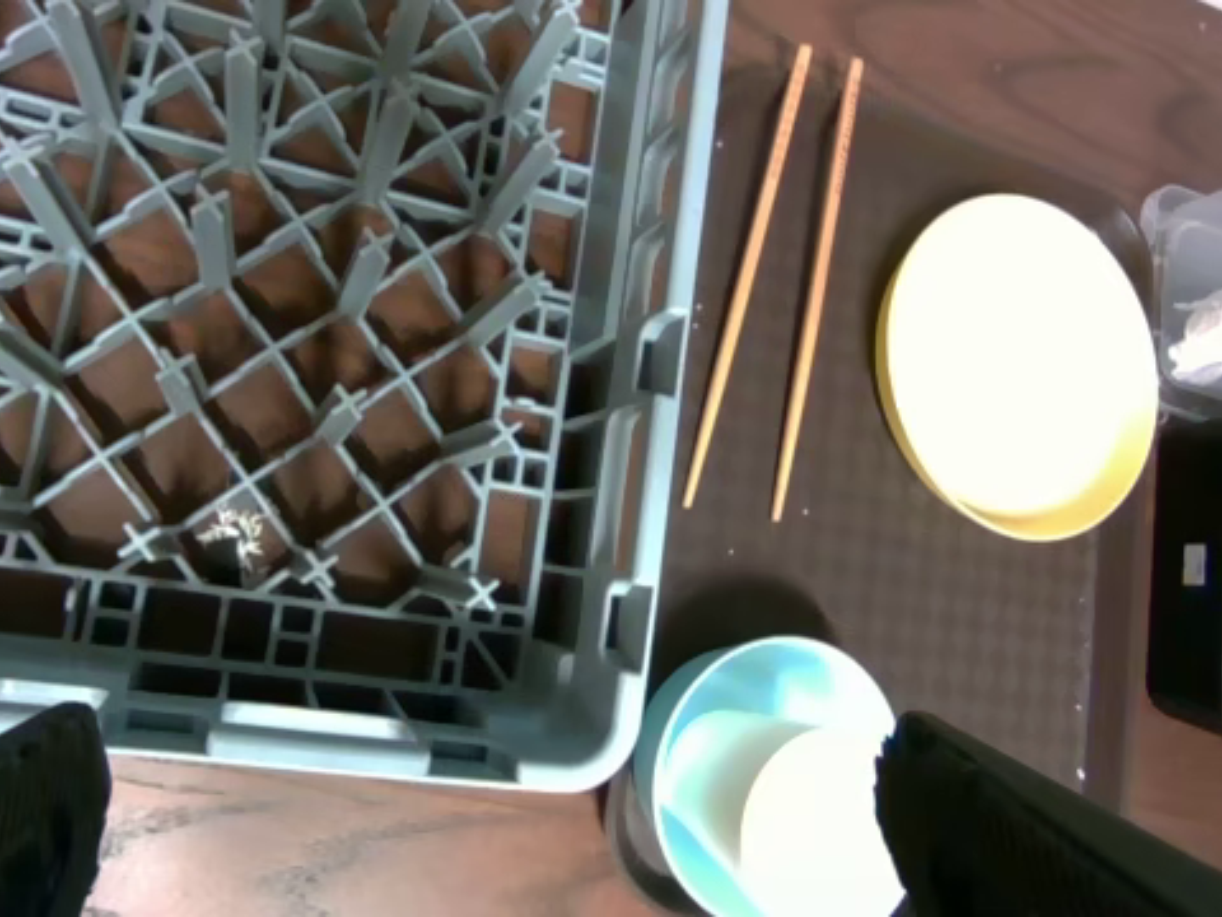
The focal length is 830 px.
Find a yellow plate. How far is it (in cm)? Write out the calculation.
Position in the image: (1011, 347)
Opposite edges: (1017, 197), (1017, 536)
Size in pixels = 536 - 197 = 339 px
Real size ~ 18.2 cm
Distance from the camera = focal length * real size / size in pixels = 830 * 18.2 / 339 = 44.6 cm
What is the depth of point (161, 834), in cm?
32.0
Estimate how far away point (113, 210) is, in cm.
32.8
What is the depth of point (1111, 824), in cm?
6.7
